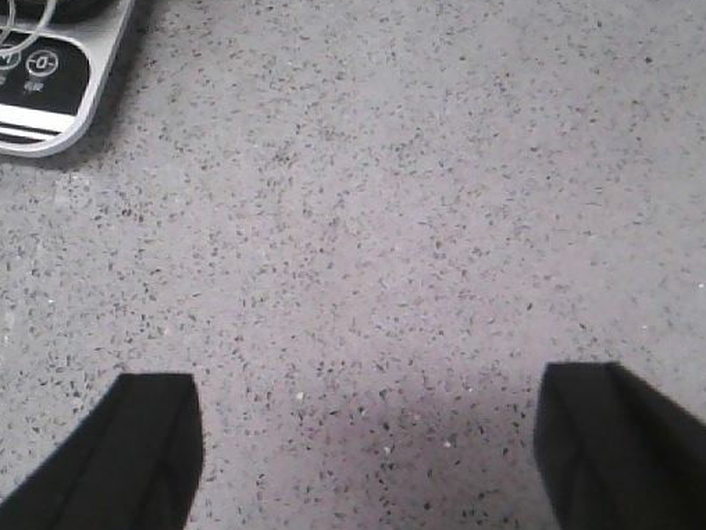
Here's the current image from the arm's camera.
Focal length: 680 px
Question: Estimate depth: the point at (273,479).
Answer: Roughly 23.8 centimeters from the viewpoint.

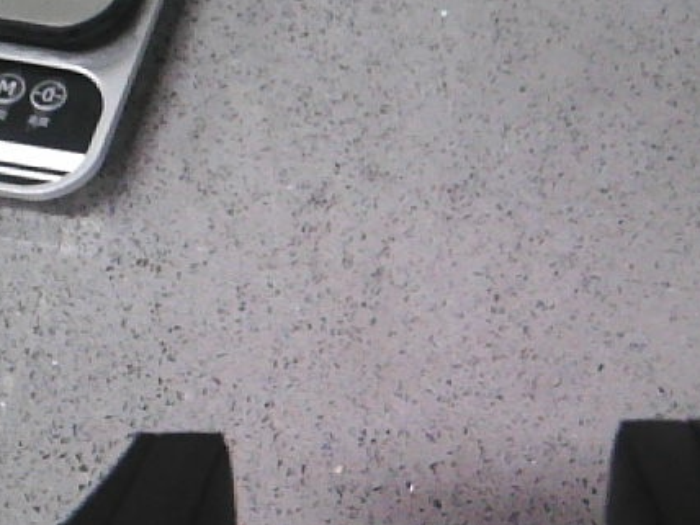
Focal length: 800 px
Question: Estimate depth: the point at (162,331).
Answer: Roughly 27.3 centimeters from the viewpoint.

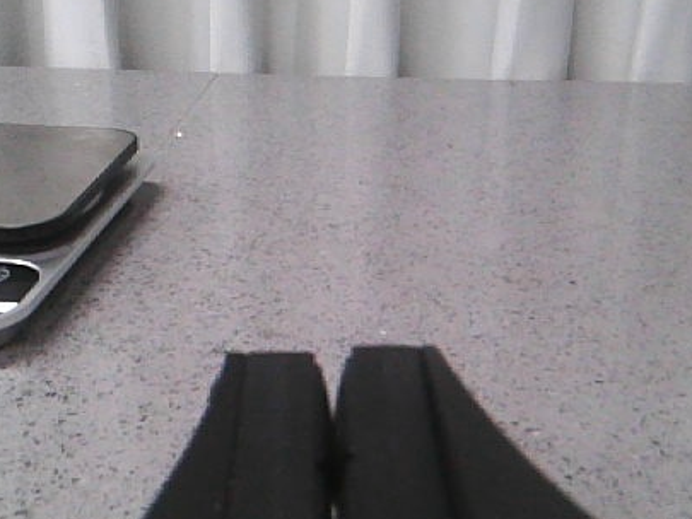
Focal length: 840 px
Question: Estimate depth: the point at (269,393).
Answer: Roughly 9.6 centimeters from the viewpoint.

